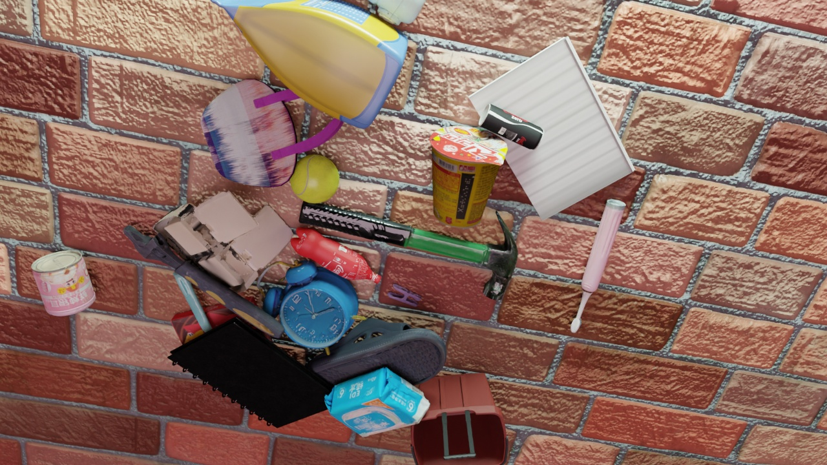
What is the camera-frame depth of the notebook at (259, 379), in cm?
92.5
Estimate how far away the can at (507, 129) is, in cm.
77.0
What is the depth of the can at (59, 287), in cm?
86.4
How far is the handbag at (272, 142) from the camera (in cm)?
75.1
